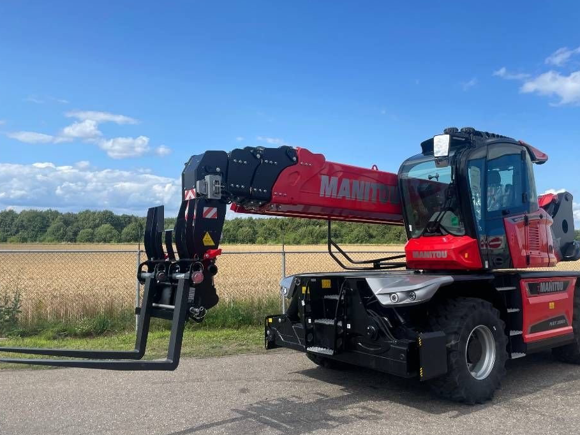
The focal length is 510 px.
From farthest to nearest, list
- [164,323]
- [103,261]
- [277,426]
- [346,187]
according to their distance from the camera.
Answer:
[103,261] > [164,323] > [346,187] > [277,426]

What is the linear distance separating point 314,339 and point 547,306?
3.42 m

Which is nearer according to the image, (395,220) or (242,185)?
(242,185)

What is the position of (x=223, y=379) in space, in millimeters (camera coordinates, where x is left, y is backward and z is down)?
(906, -6931, 2191)

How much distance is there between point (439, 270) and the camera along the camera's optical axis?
6.87m

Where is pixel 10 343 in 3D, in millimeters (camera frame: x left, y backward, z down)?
(5051, -9322, 2281)

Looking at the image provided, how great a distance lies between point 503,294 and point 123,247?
797cm

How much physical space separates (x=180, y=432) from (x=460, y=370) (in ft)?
9.96

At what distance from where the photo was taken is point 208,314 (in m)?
10.9

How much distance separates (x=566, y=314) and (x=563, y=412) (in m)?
2.51

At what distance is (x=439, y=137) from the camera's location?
20.9 ft

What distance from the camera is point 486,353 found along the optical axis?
616 cm

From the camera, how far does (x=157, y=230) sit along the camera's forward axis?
18.6 ft

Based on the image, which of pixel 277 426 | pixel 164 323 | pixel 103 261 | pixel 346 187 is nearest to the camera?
pixel 277 426

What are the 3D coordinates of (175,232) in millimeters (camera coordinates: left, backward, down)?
(1204, -5407, 159)

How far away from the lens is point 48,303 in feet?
35.4

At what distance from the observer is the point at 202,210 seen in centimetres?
526

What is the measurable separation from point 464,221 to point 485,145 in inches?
42.9

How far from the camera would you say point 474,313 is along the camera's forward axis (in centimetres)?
588

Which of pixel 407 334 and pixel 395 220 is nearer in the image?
pixel 407 334

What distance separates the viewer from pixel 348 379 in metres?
6.93

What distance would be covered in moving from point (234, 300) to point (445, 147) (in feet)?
22.5

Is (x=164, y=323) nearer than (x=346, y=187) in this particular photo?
No
